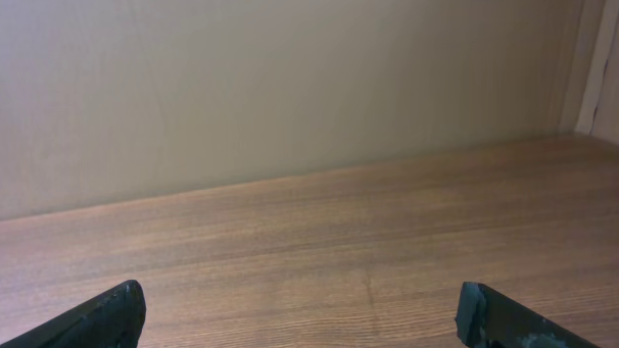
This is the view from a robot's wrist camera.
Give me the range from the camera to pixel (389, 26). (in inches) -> 21.8 in from the camera.
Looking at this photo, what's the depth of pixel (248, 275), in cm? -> Its depth is about 39.2 cm.
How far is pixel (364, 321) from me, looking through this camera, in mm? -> 309 mm or so.
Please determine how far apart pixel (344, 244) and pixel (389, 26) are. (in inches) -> The distance is about 14.7 in.
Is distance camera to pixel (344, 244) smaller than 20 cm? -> no
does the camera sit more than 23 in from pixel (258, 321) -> no
